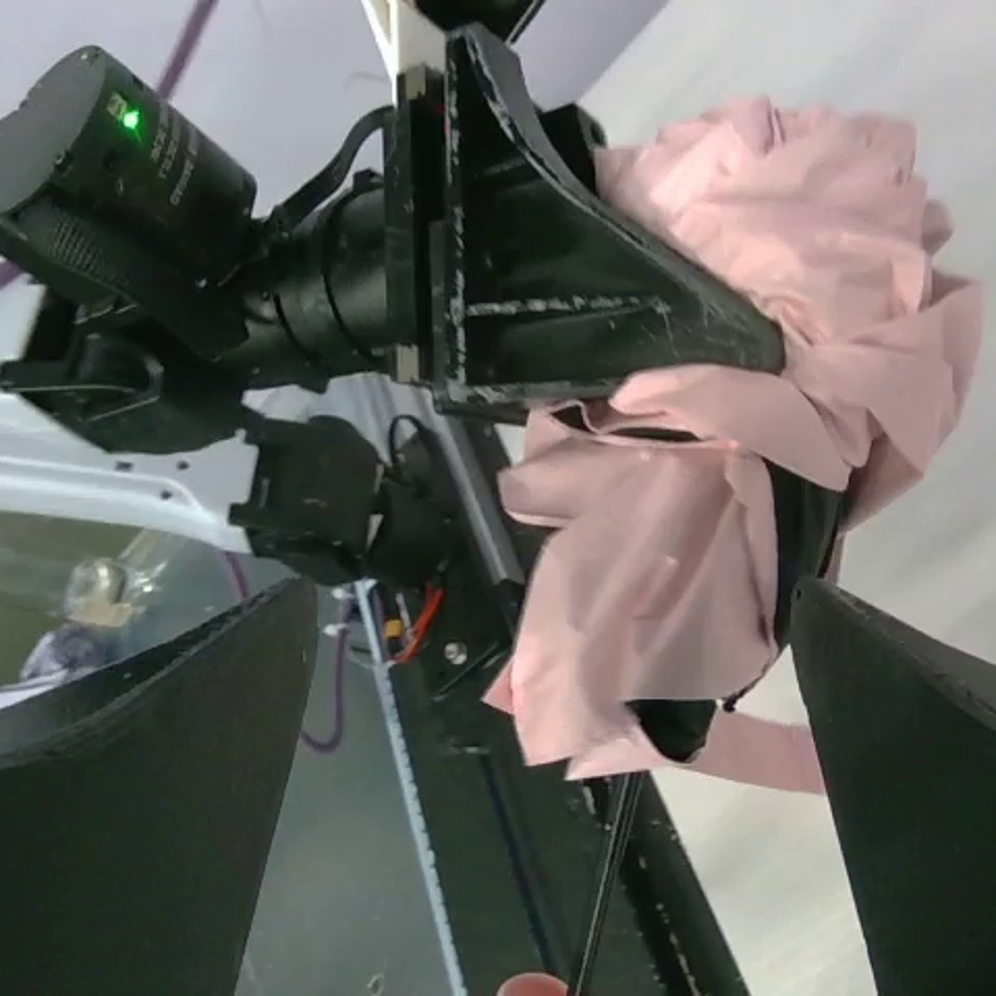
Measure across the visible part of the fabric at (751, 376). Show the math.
True size ≈ 17.3 cm
Endpoints: (634, 767), (831, 111)
Size in pixels = √((831 − 634)² + (767 − 111)²) = 685 px
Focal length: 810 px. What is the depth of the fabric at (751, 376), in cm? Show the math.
Distance = focal length × true size / size in pixels = 810 × 17.3 / 685 = 20.5 cm
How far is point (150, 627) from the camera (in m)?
0.832
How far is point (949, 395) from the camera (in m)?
0.191
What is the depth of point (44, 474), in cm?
42.3
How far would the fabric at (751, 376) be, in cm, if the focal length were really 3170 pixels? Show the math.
Distance = focal length × true size / size in pixels = 3170 × 17.3 / 685 = 80.1 cm
